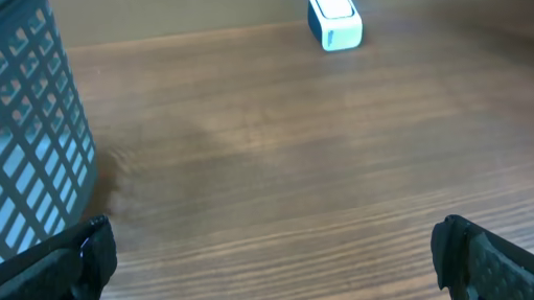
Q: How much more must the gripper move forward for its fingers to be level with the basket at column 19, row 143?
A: about 0.166 metres
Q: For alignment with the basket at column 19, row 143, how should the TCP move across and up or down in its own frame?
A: left by 0.214 metres and down by 0.072 metres
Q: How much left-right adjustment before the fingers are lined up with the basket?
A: left by 0.214 metres
